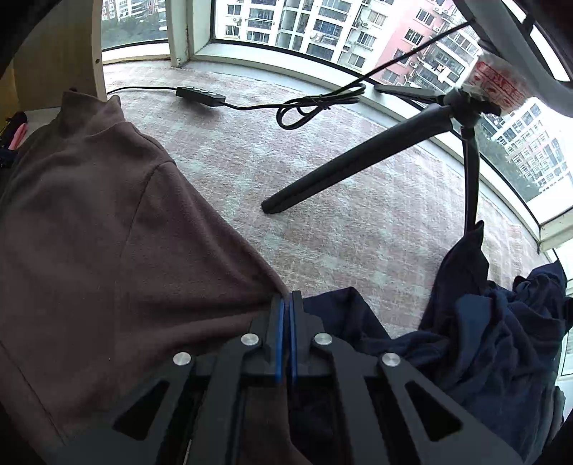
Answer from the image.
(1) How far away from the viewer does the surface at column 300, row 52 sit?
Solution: About 25.1 cm.
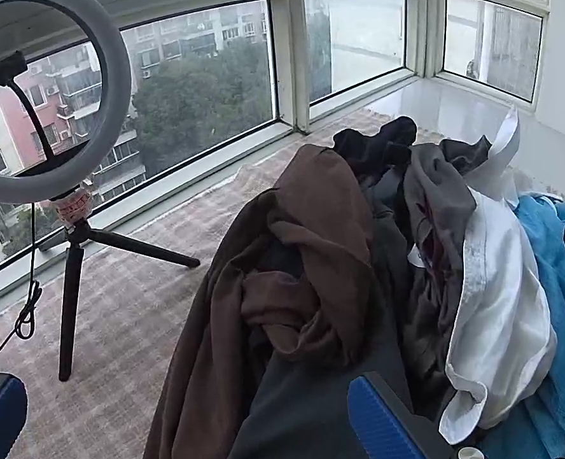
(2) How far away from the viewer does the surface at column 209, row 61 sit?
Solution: About 71.5 cm.
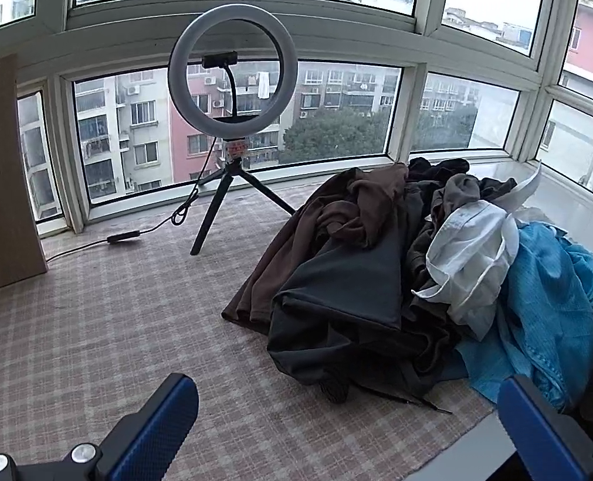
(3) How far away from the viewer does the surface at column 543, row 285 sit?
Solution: About 48.1 cm.
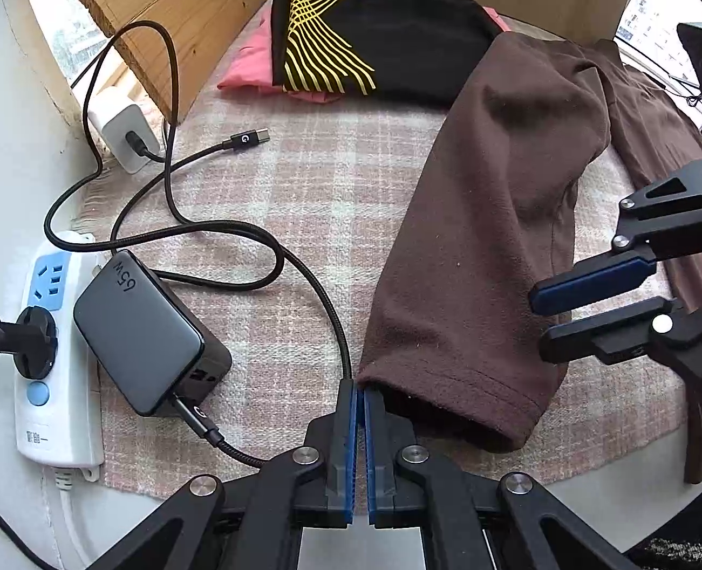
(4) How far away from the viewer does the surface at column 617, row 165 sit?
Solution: About 22.3 cm.
